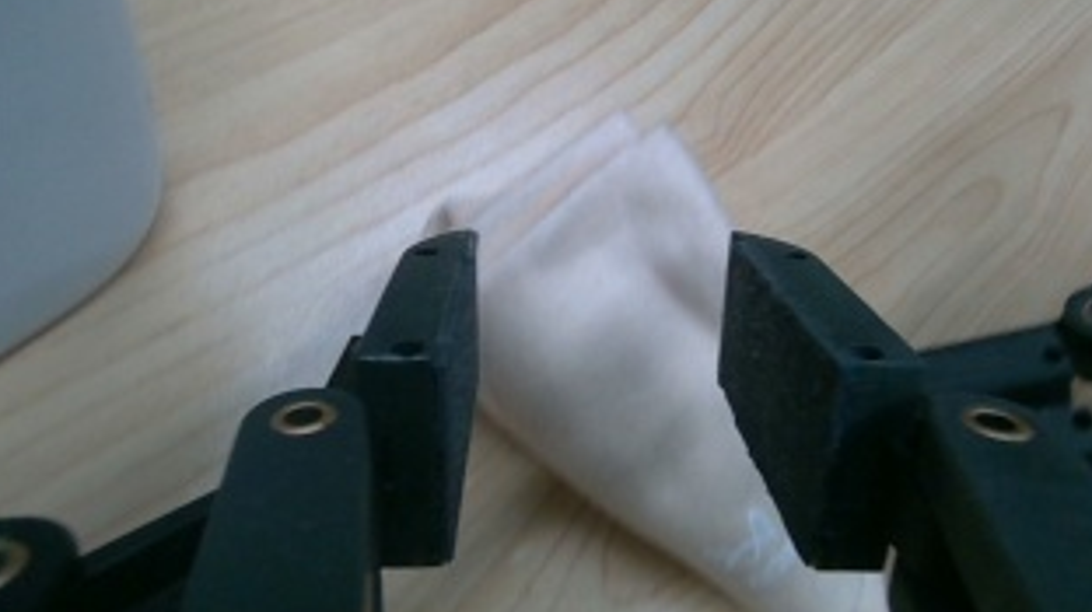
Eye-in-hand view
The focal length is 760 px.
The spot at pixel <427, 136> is 0.0 cm above the table.
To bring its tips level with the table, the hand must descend 3.8 cm.
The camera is 13.4 cm above the table.
